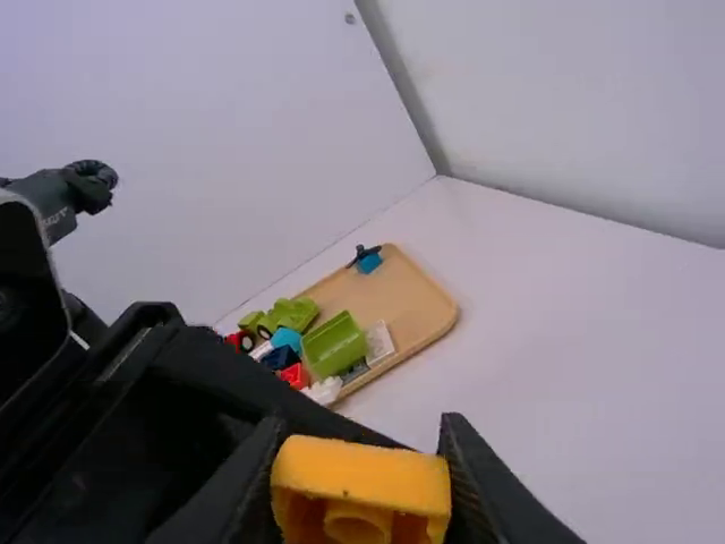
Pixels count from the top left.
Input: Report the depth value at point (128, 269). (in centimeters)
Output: 73.4 cm.
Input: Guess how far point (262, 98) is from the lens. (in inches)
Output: 28.0 in.
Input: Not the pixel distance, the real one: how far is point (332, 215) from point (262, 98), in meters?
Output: 0.228 m.
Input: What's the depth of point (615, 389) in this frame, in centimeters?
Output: 31.7 cm.
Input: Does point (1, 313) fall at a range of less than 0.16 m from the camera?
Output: Yes.
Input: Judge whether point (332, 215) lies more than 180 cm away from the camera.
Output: No.
